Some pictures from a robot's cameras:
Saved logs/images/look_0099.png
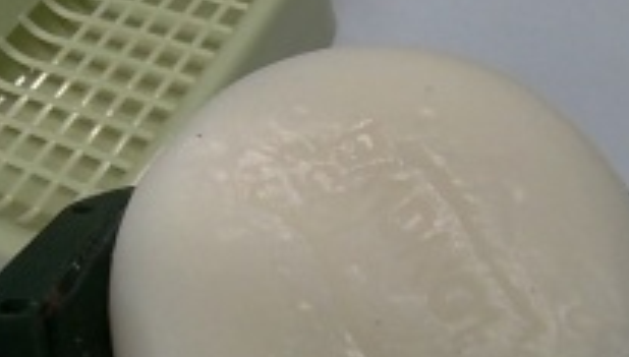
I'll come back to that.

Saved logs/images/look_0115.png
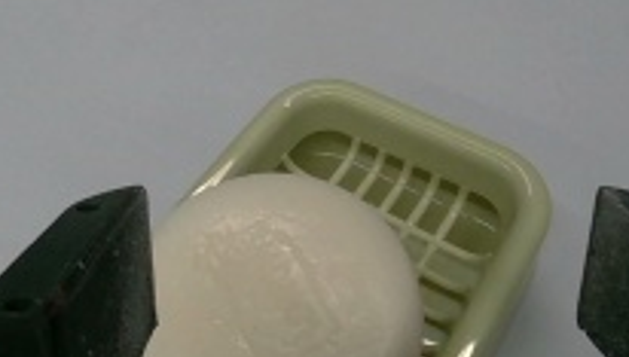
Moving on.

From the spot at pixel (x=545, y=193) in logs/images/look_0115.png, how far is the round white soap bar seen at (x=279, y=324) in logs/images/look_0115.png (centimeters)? It comes to 8.0 cm.
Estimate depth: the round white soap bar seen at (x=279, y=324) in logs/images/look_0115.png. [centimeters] 13.1 cm, roughly.
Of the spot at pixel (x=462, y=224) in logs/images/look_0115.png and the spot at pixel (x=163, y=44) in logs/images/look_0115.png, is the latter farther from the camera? yes
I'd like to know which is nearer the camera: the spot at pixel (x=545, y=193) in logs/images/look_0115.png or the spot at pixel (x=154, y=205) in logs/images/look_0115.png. Should be the spot at pixel (x=545, y=193) in logs/images/look_0115.png.
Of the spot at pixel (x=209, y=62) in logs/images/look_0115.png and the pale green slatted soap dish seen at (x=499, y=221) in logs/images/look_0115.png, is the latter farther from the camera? no
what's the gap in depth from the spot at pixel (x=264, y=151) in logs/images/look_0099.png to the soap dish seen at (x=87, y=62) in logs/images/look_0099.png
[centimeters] 10.2 cm, approximately.
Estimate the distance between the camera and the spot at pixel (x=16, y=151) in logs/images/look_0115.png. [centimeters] Around 23.4 cm.
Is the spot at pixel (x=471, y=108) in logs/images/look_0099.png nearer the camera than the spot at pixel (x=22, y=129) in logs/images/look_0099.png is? yes
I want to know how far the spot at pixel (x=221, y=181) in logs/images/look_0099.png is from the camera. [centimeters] About 7.9 cm.
